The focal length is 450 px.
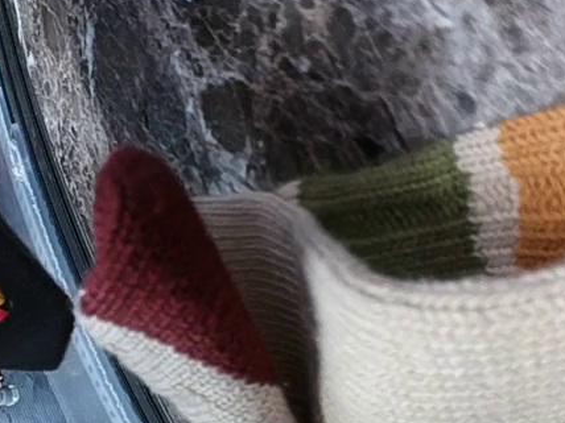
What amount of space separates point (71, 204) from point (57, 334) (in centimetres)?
12.8

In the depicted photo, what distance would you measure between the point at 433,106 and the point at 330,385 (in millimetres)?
41

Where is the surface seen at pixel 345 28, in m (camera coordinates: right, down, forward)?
(0.009, -0.027, 0.064)

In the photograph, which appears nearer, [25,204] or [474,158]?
[474,158]

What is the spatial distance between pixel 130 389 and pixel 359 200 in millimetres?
201

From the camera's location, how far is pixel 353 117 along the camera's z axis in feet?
0.221

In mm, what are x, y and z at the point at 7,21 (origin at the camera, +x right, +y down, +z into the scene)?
(-171, -123, 232)

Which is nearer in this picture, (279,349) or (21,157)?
(279,349)

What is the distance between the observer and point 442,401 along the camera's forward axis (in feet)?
0.160

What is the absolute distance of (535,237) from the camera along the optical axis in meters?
0.046

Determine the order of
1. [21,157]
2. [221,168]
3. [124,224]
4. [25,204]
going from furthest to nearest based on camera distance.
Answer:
[25,204] → [21,157] → [221,168] → [124,224]

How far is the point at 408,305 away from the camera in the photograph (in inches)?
1.94

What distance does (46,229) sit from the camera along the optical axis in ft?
0.801

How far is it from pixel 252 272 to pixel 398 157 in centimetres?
2.8

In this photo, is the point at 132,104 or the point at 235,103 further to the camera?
the point at 132,104

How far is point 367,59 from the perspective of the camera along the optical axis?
0.062 meters

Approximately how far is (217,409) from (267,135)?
0.049m

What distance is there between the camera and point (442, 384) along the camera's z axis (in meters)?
0.048

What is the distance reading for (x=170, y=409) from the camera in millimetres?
174

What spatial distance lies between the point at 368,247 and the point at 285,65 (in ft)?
0.111

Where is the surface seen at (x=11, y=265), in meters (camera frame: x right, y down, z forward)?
(-0.060, 0.011, 0.087)

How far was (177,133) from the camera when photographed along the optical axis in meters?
0.107

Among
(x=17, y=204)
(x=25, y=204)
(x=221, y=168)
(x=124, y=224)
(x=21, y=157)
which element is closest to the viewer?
(x=124, y=224)
